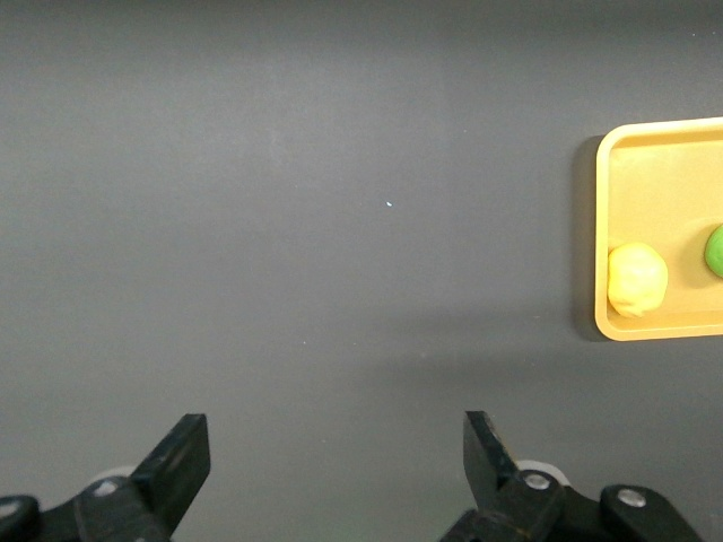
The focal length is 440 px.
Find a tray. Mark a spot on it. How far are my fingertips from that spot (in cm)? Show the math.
Where the fingertips would meet: at (337, 441), depth ≈ 16.4 cm
Tray: at (659, 168), depth ≈ 54.1 cm
Ahead = object depth - fingertip depth = 54.1 - 16.4 = 37.7 cm
Right of the fingertips ≈ 37.7 cm
Down from the fingertips ≈ -19.6 cm
Straight-line distance = √(ahead² + right² + down²) = √(37.7² + 37.7² + (-19.6)²) = 56.8 cm
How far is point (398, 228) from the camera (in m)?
0.563
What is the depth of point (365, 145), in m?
0.547
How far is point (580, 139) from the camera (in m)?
0.540
